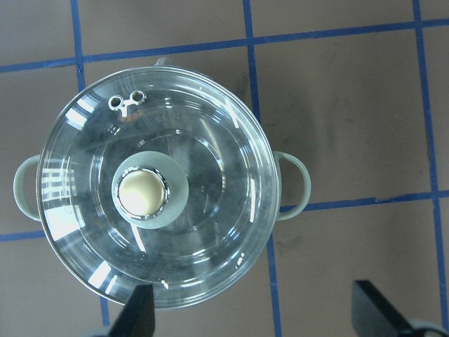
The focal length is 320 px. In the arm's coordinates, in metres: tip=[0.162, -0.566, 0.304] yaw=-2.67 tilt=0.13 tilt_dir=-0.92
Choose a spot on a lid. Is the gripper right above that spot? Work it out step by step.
Lid: at (158, 182)
Where the gripper would land: (242, 227)
Gap right in the picture ~ -0.070 m
Gap up in the picture ~ 0.052 m
Picture right, in the arm's axes = (cos(yaw), sin(yaw)) = (cos(-2.67), sin(-2.67)) = (-0.891, -0.454)
Picture up, in the arm's axes = (-sin(yaw), cos(yaw)) = (0.454, -0.891)
Move = gap right * picture right + gap up * picture up = -0.070 * (-0.891, -0.454) + 0.052 * (0.454, -0.891) = (0.086, -0.015) m
New position = tip + move = (0.162, -0.566) + (0.086, -0.015) = (0.248, -0.581) m
Length of the move = sqrt(0.086**2 + (-0.015)**2) = 0.087 m
Lined up (within 0.02 m)? 0.087 >= 0.02, so no
